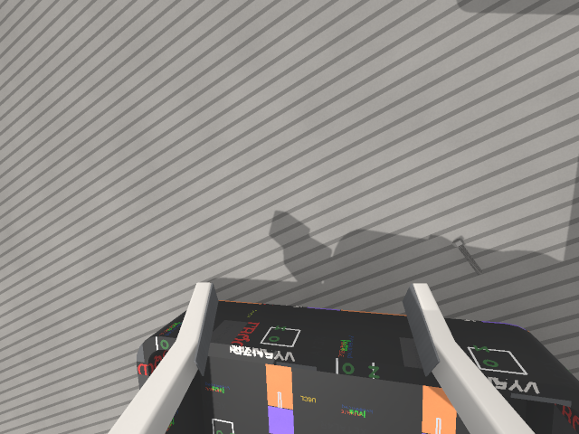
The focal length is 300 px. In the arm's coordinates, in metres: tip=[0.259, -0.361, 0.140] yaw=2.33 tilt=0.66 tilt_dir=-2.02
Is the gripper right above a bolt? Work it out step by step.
Bolt: pixel (467, 255)
Going straight down, the gripper lands at: (326, 263)
Error right in the picture ≈ 0.073 m
Error up in the picture ≈ 0.012 m
Picture right, in the arm's axes = (cos(yaw), sin(yaw)) = (cos(2.33), sin(2.33)) = (-0.688, 0.725)
Picture up, in the arm's axes = (-sin(yaw), cos(yaw)) = (-0.725, -0.688)
Move = error right * picture right + error up * picture up = 0.073 * (-0.688, 0.725) + 0.012 * (-0.725, -0.688) = (-0.059, 0.045) m
Target = tip + move = (0.259, -0.361) + (-0.059, 0.045) = (0.200, -0.316) m
Length of the move = sqrt((-0.059)^2 + 0.045^2) = 0.074 m
Lined up (within 0.02 m)? 0.074 >= 0.02, so no
